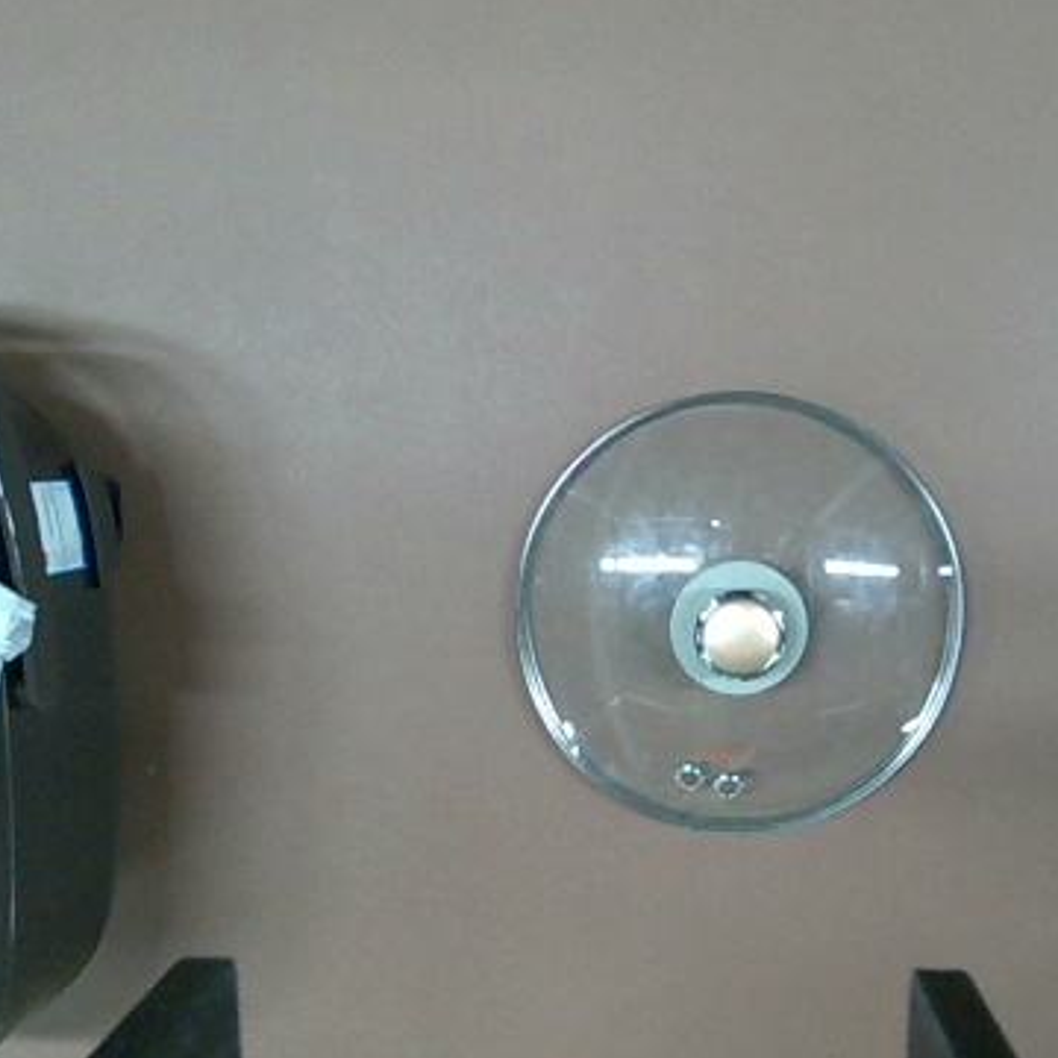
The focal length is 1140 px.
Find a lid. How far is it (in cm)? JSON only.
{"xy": [739, 571], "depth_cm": 59.0}
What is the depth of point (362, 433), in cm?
61.8
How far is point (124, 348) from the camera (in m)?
0.617
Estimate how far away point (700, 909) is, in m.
0.644
